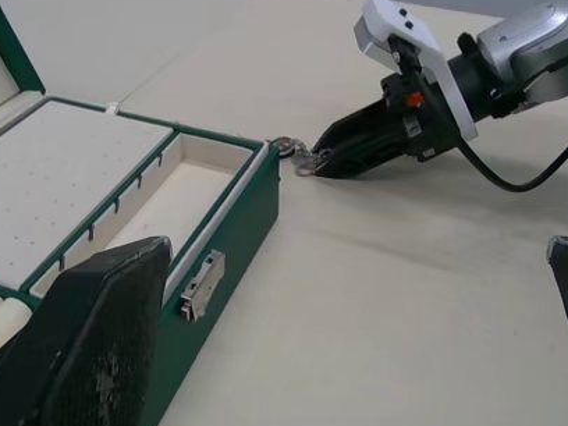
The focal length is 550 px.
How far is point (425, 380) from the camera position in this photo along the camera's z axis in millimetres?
279

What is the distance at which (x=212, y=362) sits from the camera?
28.8 centimetres

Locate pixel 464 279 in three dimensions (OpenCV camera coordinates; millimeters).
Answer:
(110, 40, 328)

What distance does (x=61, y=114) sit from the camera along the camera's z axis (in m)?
0.353

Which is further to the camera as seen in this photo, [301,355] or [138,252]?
[301,355]

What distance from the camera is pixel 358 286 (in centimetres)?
32.5

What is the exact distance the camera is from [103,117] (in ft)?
1.150

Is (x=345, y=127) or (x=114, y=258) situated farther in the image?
(x=345, y=127)

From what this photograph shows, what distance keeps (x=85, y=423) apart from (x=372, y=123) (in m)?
0.330

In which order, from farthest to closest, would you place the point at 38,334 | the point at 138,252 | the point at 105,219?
the point at 105,219 → the point at 138,252 → the point at 38,334

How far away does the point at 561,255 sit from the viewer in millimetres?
96

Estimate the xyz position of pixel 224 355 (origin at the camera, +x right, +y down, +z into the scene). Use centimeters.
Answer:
(-3.1, 7.5, 29.2)

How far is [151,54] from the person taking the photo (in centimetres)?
54.8

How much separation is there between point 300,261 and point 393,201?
0.086 m

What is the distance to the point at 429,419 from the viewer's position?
0.862 ft

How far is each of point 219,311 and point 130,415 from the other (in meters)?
0.225

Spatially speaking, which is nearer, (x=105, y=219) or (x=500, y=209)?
(x=105, y=219)

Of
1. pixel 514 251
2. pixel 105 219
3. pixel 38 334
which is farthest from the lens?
pixel 514 251

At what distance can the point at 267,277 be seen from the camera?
0.332m

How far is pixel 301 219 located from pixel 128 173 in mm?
118

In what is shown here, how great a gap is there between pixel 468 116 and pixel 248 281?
17.0 centimetres

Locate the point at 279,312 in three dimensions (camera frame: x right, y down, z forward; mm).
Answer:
(-3, 56, 312)

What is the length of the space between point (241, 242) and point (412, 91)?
5.61 inches
